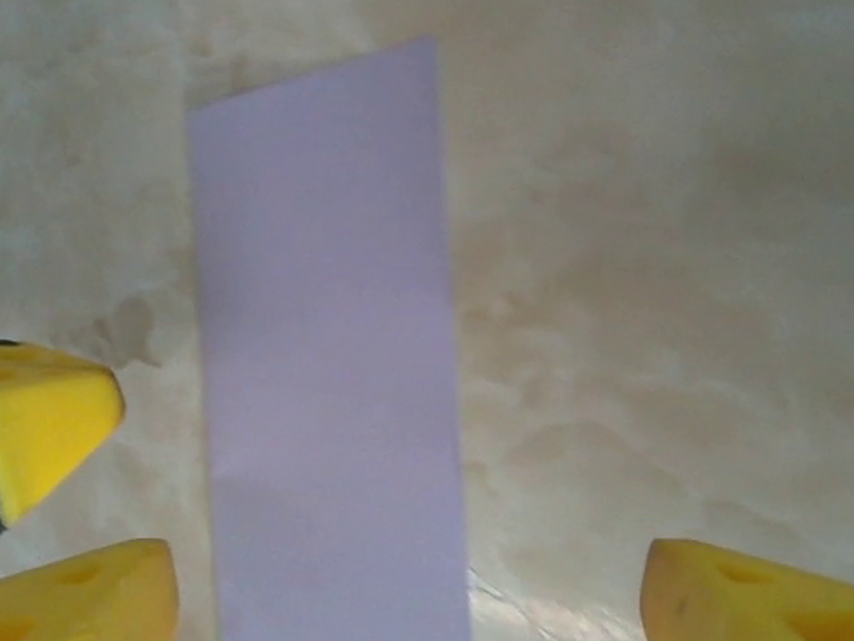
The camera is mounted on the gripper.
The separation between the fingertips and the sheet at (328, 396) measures eleven centimetres.
